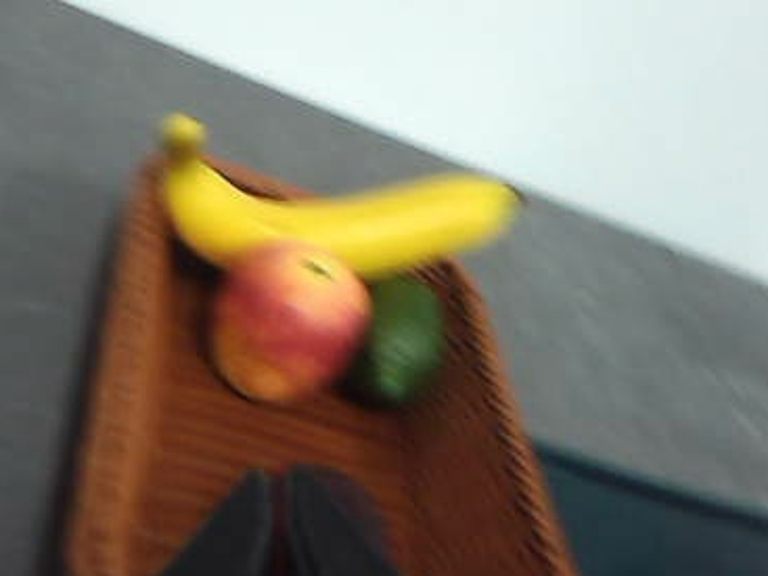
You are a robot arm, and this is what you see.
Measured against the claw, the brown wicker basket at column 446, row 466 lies right.
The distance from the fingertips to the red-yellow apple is 29.0 cm.
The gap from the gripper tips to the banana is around 36.5 cm.
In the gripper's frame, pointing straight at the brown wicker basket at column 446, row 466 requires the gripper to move down.
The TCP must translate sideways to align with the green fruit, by 5.7 cm to the right.
